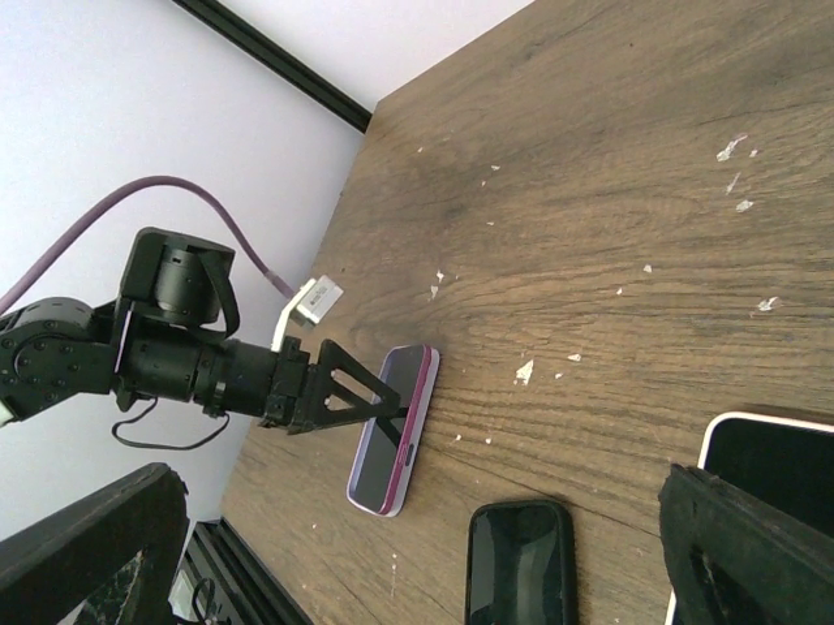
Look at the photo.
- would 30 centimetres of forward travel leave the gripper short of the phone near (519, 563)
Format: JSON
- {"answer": false}
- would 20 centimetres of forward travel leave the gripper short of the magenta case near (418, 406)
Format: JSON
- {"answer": true}
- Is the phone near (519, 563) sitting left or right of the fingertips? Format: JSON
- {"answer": "right"}
